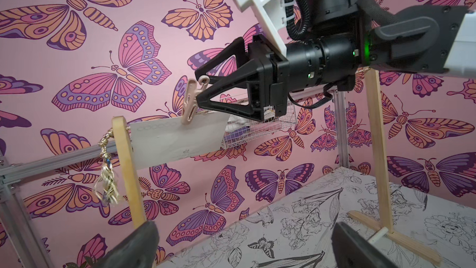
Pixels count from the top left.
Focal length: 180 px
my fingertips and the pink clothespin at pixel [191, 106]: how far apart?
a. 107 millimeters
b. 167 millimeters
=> b
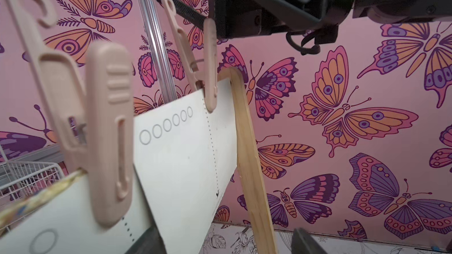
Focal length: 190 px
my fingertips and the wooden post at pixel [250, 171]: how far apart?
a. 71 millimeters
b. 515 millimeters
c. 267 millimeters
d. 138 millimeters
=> d
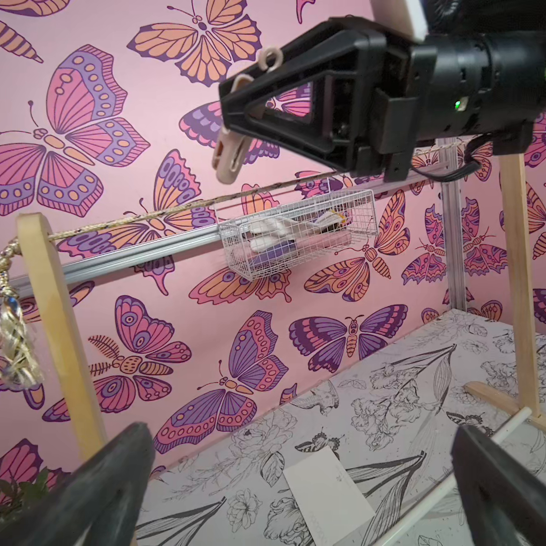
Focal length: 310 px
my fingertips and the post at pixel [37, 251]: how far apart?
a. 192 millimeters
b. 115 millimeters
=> a
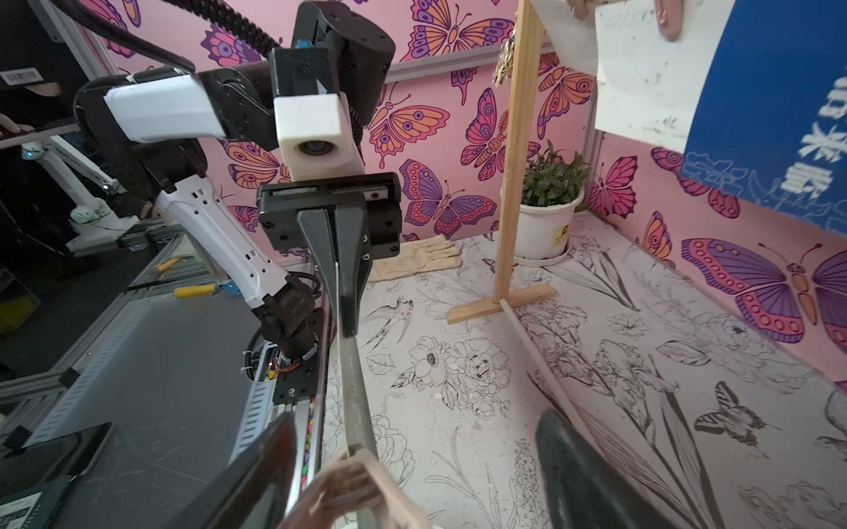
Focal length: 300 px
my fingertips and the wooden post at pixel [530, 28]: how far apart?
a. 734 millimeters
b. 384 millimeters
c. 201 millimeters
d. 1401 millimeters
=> b
